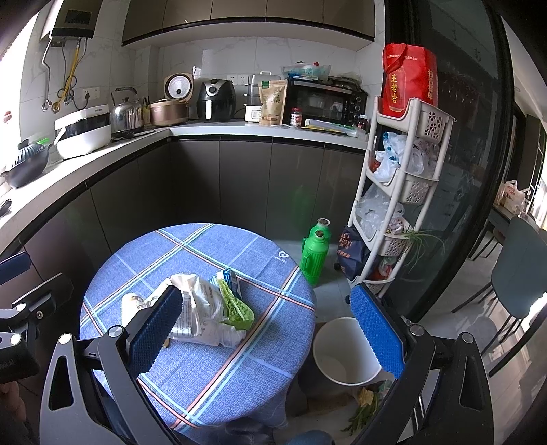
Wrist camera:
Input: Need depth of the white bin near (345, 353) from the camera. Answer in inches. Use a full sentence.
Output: The estimated depth of the white bin near (345, 353) from the camera is 20.8 inches.
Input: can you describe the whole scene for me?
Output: it's a kitchen with dark cabinets and a light countertop that holds several appliances. a round-edged table with some bags on it sits in the middle, with a bin and a shelf rack off to the right. black gripper parts show along the bottom and left edges.
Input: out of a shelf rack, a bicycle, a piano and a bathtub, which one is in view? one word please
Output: rack
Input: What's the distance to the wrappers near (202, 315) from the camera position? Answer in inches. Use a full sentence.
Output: The wrappers near (202, 315) have a depth from the camera of 12.3 inches.
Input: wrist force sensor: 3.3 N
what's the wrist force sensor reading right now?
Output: the wrist force sensor reads 3.3 N.
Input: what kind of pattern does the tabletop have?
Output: it has pale lines crossing over it to make a grid of big squares.
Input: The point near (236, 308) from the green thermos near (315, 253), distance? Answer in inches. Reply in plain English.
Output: Straight-line distance, the point near (236, 308) to the green thermos near (315, 253): 29.0 inches.
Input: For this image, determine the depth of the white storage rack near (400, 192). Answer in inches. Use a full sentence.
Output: The camera depth at the white storage rack near (400, 192) is 27.3 inches.
